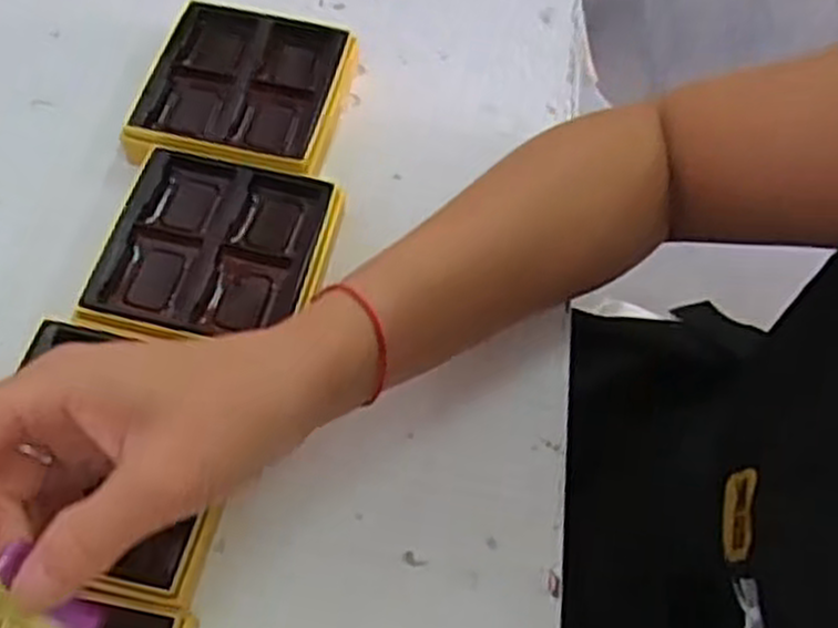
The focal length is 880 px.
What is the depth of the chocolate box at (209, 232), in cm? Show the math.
Endpoints: (109, 233), (322, 277)
Physical span ≈ 10.1 cm
Span in pixels = √((322 - 109)² + (277 - 233)²) = 217 px
Depth = focal length × physical span / span in pixels = 880 × 10.1 / 217 = 41.0 cm
